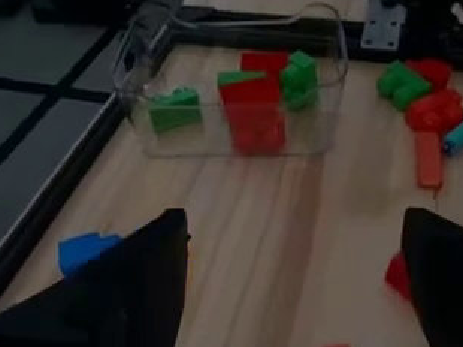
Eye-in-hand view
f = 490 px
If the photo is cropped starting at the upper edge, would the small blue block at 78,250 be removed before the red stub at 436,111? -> no
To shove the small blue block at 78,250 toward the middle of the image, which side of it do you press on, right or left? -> left
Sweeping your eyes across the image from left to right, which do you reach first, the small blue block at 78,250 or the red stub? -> the small blue block
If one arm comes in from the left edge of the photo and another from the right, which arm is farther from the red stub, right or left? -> left
